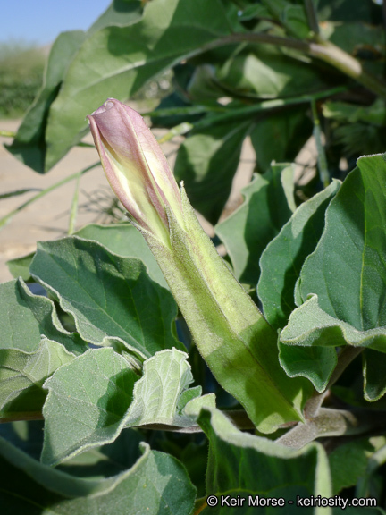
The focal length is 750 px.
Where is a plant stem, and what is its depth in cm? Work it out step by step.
Location: (320, 147)
Edges: (313, 100), (326, 187)
Size in pixels = sqrt((326 - 313)^2 + (187 - 100)^2) = 88 px
Actual size ≈ 4.8 cm
Distance from the camera = focal length * actual size / size in pixels = 750 * 4.8 / 88 = 40.9 cm
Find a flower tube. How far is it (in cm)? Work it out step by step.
Location: (196, 273)
Edges: (102, 106), (281, 423)
Size in pixels = sqrt((281 - 102)^2 + (423 - 106)^2) = 364 px
Actual size ≈ 11.2 cm
Distance from the camera = focal length * actual size / size in pixels = 750 * 11.2 / 364 = 23.1 cm
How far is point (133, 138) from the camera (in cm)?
22.2
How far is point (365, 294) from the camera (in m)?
0.248
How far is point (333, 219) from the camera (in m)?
0.248
